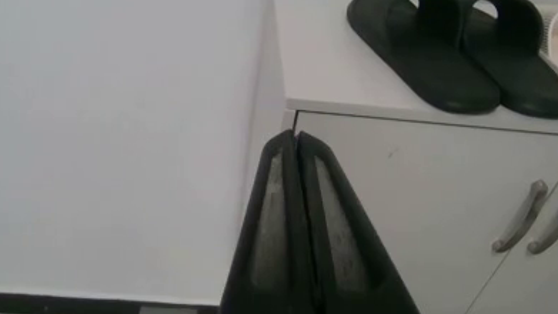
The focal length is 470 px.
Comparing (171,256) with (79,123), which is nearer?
(79,123)

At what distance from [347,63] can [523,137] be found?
12.9cm

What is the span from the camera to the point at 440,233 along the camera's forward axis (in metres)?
0.377

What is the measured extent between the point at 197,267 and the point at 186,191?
0.164m

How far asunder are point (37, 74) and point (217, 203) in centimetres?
28.0

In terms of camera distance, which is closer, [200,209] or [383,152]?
[383,152]

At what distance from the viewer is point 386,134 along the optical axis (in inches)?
12.13

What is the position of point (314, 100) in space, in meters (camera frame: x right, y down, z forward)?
(0.021, -0.034, 0.287)

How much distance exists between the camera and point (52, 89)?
53.1 centimetres

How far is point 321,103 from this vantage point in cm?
28.8

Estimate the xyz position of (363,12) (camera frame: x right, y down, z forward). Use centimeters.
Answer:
(6.6, -11.6, 37.9)

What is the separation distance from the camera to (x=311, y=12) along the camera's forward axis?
1.350 ft

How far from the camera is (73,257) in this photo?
706mm

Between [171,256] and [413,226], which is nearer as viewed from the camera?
[413,226]

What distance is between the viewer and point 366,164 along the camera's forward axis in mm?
322

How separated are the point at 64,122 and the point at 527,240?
50.7 cm

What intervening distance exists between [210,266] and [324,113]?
0.509m

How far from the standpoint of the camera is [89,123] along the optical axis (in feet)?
1.846

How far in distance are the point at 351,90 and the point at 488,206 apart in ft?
0.495

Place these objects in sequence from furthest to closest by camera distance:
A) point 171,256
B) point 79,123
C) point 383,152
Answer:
point 171,256 → point 79,123 → point 383,152

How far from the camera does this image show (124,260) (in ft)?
2.358

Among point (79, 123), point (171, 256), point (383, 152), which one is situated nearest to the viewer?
point (383, 152)

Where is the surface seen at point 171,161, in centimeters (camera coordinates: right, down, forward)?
(-14.1, 0.6, 60.5)
